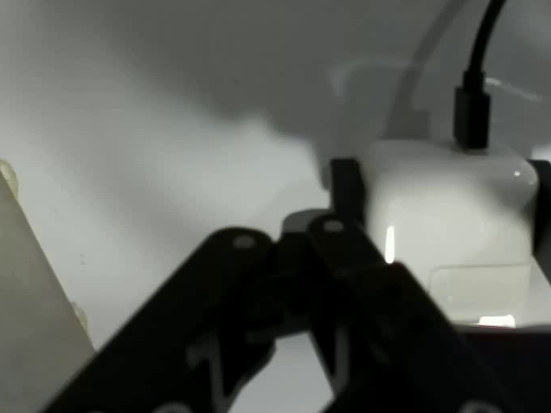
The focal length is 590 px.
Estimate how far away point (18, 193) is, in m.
0.19
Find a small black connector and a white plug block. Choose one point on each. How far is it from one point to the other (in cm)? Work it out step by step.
Small black connector: pixel (471, 95), depth ≈ 15.9 cm
White plug block: pixel (450, 203), depth ≈ 14.3 cm
Difference across the image ≈ 2.9 cm
Depth difference = 15.9 - 14.3 = 1.6 cm
Distance = √(difference across the image² + depth difference²) = √(2.9² + 1.6²) = 3.3 cm
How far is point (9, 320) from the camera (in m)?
0.21
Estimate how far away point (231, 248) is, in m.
0.11
